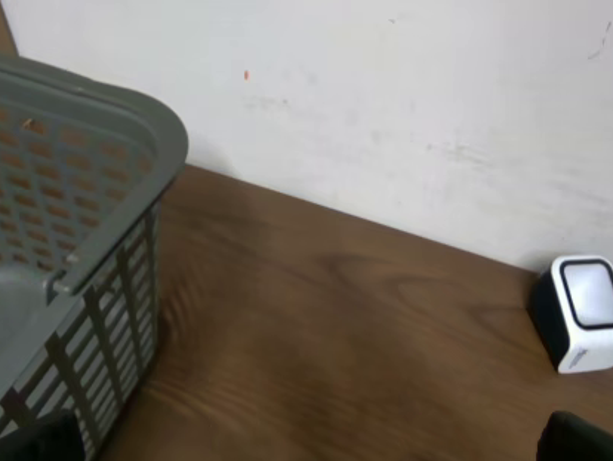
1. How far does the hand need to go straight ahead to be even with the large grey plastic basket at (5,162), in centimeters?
roughly 34.6 cm
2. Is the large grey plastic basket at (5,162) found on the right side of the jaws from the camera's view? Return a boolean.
false
